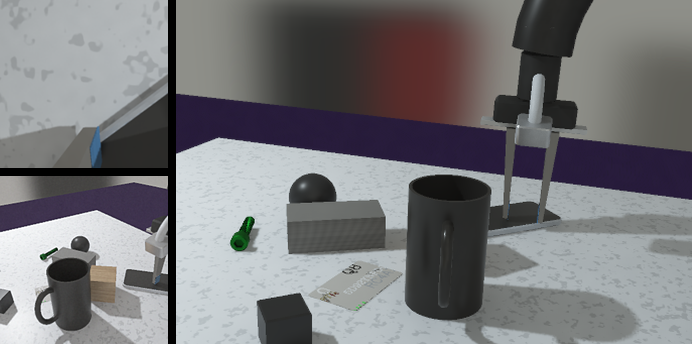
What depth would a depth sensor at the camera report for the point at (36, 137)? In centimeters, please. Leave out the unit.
14
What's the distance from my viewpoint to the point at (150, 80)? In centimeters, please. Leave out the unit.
12
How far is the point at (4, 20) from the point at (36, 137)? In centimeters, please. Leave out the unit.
6
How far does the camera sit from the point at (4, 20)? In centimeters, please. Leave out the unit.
13
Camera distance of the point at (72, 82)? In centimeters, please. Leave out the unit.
13
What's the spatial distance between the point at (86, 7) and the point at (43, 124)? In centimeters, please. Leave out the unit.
6
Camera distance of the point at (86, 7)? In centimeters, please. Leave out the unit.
12
